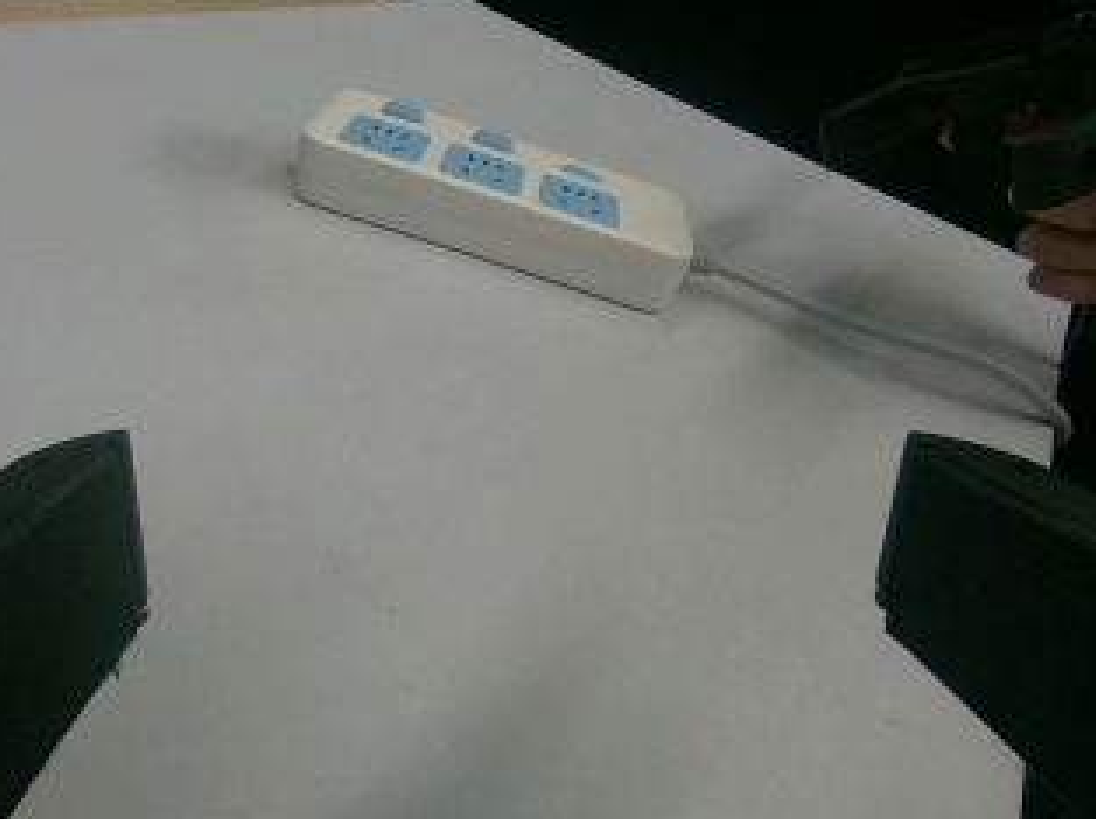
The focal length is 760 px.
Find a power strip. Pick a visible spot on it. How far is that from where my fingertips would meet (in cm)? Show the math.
Where the fingertips would meet: at (506, 456), depth ≈ 11.4 cm
Power strip: at (421, 173), depth ≈ 29.7 cm
Forward = object depth - fingertip depth = 29.7 - 11.4 = 18.3 cm
Right of the fingertips ≈ -1.7 cm
Down from the fingertips ≈ -9.9 cm
Distance = √(forward² + right² + down²) = √(18.3² + (-1.7)² + (-9.9)²) = 20.9 cm
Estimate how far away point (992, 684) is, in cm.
7.0
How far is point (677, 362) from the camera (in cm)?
29.5
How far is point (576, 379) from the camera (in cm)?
27.1
